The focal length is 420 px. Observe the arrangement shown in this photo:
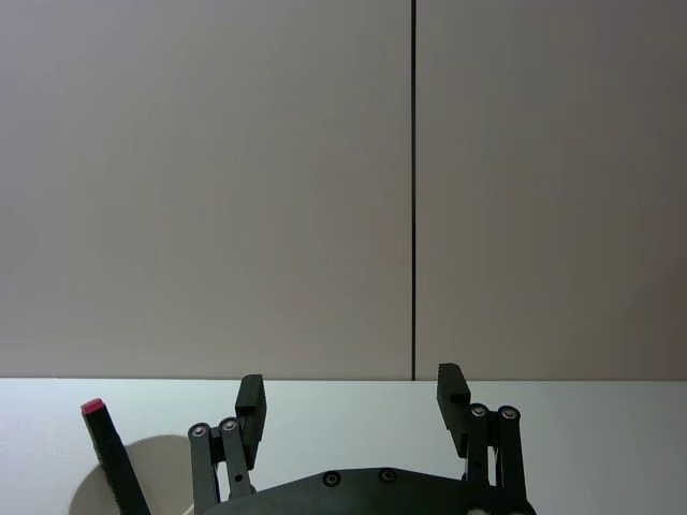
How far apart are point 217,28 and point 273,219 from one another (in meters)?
0.189

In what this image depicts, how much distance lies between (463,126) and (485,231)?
11.1 centimetres

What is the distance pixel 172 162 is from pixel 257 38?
0.154 meters

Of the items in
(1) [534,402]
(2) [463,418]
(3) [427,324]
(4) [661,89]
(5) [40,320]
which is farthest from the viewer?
(5) [40,320]

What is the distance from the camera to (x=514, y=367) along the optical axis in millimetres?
507

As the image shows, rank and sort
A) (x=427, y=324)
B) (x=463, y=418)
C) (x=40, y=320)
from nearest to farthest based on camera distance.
(x=463, y=418)
(x=427, y=324)
(x=40, y=320)

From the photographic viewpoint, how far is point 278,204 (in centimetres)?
45.1

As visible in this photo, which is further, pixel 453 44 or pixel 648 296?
pixel 648 296

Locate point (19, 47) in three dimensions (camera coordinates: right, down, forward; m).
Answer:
(-0.312, -0.204, 0.407)

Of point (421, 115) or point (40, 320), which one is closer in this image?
point (421, 115)

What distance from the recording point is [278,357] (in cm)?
53.8

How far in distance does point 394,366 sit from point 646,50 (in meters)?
0.403

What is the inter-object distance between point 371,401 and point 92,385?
35.6 centimetres

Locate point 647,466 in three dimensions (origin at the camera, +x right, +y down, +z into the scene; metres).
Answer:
(0.272, 0.185, 0.371)

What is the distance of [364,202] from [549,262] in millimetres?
206

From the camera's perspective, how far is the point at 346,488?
108mm

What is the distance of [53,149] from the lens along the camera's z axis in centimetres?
44.7

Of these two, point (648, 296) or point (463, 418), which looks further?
point (648, 296)

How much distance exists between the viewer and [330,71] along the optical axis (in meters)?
0.390

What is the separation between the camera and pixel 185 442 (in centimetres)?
31.8

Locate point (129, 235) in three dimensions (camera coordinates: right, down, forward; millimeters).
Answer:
(-243, -26, 483)

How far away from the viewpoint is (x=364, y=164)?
424 mm

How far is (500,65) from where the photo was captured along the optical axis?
1.224 ft
